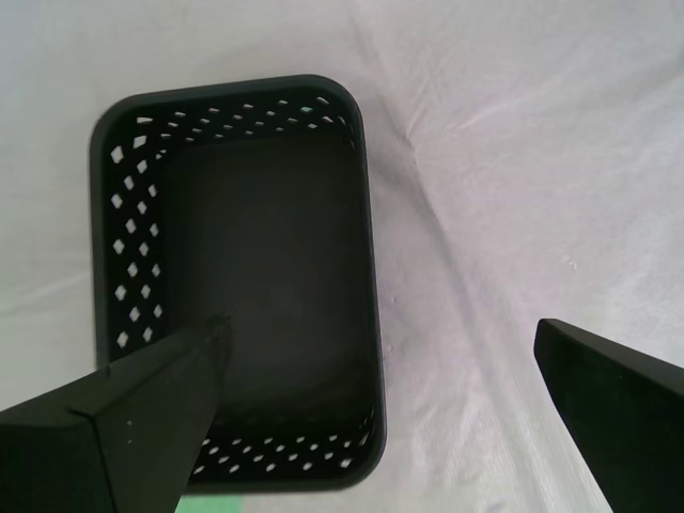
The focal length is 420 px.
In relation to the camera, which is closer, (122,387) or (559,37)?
(122,387)

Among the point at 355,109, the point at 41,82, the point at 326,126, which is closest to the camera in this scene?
the point at 355,109

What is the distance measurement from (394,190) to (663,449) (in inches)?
7.61

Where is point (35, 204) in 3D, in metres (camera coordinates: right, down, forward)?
(-0.202, -0.036, 0.266)

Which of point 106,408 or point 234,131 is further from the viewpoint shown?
point 234,131

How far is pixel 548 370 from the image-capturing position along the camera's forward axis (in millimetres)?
101

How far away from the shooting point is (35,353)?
262 mm

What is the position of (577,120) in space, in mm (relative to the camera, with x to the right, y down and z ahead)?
(133, -81, 239)

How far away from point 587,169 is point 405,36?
0.435 ft

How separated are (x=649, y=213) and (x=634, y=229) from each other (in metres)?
0.012

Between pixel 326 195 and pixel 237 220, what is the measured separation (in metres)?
0.057

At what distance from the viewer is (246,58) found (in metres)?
0.258

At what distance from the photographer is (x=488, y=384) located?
23.7 cm

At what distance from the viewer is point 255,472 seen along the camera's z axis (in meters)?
0.200

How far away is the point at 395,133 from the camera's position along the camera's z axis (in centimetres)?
24.8

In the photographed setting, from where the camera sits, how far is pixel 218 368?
0.097m

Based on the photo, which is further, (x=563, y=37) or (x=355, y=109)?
(x=563, y=37)

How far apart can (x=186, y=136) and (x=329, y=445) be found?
7.61 inches

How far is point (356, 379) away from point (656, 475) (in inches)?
7.20

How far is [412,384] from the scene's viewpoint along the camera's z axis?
241mm

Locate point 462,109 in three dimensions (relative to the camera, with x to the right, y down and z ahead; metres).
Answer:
(0.067, -0.089, 0.245)

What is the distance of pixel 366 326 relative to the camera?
0.803 feet

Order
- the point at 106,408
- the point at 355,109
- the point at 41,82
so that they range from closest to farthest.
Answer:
the point at 106,408 → the point at 355,109 → the point at 41,82
